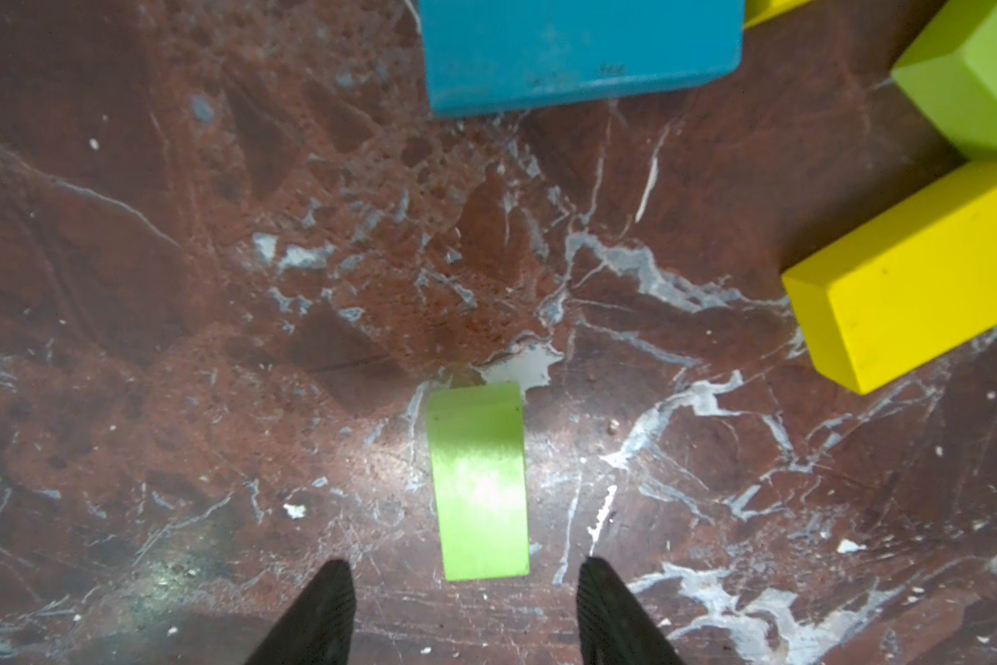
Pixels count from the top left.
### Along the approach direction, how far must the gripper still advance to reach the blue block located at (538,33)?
0.033 meters.

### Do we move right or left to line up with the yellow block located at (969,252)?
Right.

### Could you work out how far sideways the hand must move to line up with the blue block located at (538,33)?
Right: 0.013 meters.

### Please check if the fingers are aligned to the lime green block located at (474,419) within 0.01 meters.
No.

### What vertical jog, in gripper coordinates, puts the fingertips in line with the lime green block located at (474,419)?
Up: 0.024 meters.

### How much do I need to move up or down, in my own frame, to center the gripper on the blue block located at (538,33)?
Up: 0.100 meters.

